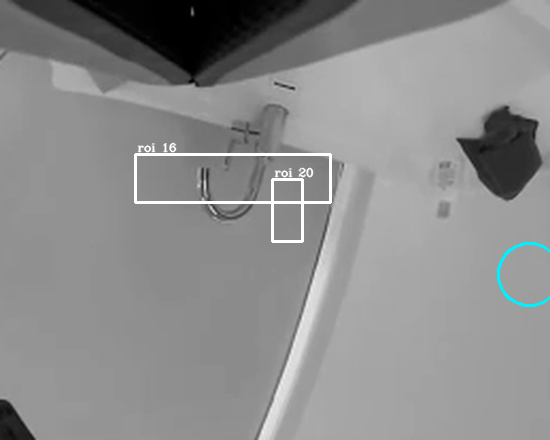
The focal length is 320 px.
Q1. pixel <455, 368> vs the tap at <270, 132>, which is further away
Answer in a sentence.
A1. Pixel <455, 368> is the farther one.

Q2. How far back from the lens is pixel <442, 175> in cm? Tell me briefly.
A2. Close to 69.1 cm.

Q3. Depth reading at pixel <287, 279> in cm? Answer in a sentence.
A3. Its depth is about 88.2 cm.

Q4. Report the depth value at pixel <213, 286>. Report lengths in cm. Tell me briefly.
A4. Around 84.0 cm.

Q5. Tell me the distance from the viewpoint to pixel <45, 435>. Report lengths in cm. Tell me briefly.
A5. Looks like 69.3 cm.

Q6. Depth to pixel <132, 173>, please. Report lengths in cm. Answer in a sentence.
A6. I'd estimate 82.3 cm.

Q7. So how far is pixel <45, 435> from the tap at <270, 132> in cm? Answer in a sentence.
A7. I'd say 107.2 cm.

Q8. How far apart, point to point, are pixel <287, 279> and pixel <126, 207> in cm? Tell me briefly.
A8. Around 48.9 cm.

